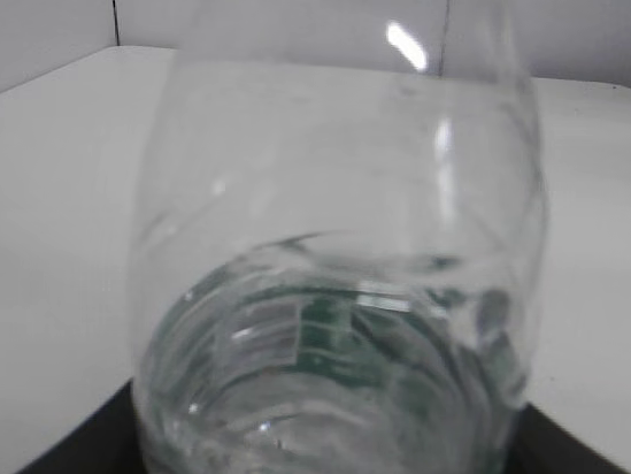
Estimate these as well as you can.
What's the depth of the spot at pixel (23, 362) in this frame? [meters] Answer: Somewhere near 0.204 meters.
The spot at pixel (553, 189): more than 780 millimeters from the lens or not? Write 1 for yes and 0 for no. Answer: 0
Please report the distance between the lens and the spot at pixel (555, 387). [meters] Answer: That's 0.215 meters.
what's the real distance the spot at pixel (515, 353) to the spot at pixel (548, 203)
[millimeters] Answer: About 150 millimeters.
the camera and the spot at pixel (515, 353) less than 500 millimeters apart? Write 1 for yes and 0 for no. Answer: 1
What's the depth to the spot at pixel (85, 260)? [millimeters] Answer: The depth is 262 millimeters.
